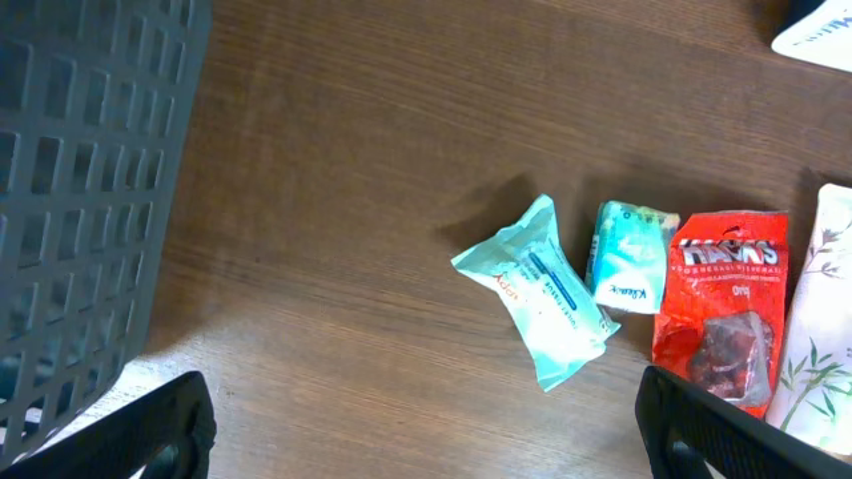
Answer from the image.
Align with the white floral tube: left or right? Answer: right
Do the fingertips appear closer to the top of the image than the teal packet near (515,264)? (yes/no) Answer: No
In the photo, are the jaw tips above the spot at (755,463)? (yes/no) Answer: Yes
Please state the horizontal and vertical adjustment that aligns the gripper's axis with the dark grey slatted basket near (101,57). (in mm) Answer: 165 to the left, then 60 up
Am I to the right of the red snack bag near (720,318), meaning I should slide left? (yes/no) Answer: No
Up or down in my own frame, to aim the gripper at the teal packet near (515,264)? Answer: down
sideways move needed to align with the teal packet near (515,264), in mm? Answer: 62 to the right
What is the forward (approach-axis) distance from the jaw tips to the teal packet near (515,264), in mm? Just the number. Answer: 194
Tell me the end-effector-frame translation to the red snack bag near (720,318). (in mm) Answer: 209 to the right, then 112 down, then 179 forward
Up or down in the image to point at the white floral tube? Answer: down
